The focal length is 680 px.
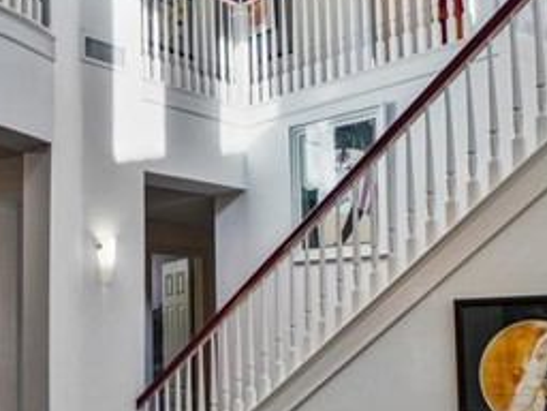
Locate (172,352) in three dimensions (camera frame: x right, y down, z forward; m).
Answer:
(-1.18, 1.70, 7.73)

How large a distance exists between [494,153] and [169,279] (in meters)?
5.37

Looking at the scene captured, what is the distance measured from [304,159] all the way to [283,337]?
78.8 inches

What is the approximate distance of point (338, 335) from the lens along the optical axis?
349cm

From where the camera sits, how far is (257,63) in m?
5.81

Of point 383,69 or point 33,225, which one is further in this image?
point 383,69

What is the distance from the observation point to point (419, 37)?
514cm

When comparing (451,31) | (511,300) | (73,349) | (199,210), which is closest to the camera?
(511,300)

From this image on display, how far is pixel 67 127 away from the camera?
4293 mm

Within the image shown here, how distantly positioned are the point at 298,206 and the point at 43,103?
6.92 feet

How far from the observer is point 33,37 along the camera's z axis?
4.11 m

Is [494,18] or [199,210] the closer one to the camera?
[494,18]

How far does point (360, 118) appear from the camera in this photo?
5280 millimetres

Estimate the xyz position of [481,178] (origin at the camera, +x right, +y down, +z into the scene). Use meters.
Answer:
(0.91, -0.10, 3.34)

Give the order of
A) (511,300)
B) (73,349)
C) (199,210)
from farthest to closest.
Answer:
(199,210), (73,349), (511,300)

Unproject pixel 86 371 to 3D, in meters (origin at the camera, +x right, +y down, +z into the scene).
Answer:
(-1.18, 1.04, 4.10)

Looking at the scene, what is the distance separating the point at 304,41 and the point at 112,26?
1628 mm

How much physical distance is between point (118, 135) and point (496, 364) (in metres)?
2.77

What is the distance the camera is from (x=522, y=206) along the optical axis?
10.3ft

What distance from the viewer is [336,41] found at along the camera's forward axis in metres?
5.51

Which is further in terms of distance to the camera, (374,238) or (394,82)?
(394,82)

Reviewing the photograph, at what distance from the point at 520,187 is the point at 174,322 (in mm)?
5351

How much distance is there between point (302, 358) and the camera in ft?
11.9
